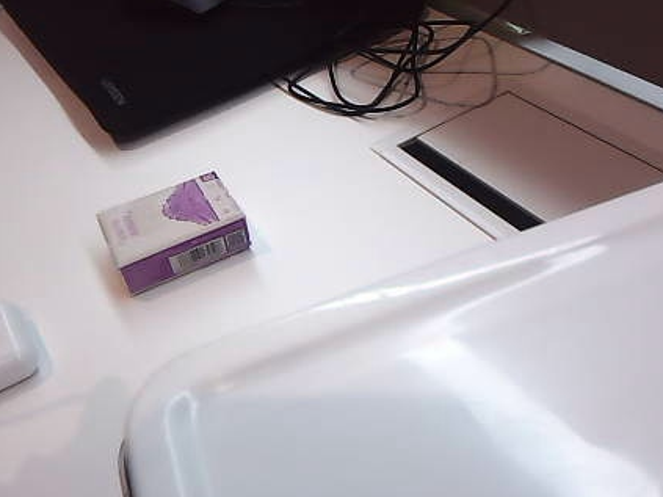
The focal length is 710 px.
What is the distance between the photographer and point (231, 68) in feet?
1.78

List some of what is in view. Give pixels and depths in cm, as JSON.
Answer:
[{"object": "white-and-purple box", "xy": [176, 231], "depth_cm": 39.4}]

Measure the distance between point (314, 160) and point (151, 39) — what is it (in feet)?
0.70

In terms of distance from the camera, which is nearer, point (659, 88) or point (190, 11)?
point (659, 88)

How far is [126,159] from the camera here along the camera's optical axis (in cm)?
50.9

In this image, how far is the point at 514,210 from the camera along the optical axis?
410 mm

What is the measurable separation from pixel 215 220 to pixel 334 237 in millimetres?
70

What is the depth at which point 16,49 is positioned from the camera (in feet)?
2.22

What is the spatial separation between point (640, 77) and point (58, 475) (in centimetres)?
39.5

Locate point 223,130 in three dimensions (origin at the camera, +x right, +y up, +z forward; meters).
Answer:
(-0.078, 0.085, 0.518)

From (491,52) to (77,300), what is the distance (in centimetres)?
34.7

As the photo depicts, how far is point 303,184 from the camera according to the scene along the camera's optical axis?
45.8 cm

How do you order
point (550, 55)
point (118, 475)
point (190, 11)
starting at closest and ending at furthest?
1. point (118, 475)
2. point (550, 55)
3. point (190, 11)

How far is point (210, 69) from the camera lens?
21.37 inches

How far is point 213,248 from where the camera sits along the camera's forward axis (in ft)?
1.32

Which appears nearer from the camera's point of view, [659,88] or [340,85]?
[659,88]

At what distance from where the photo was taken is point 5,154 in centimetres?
53.5

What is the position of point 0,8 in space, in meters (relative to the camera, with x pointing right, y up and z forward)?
(-0.350, 0.253, 0.759)
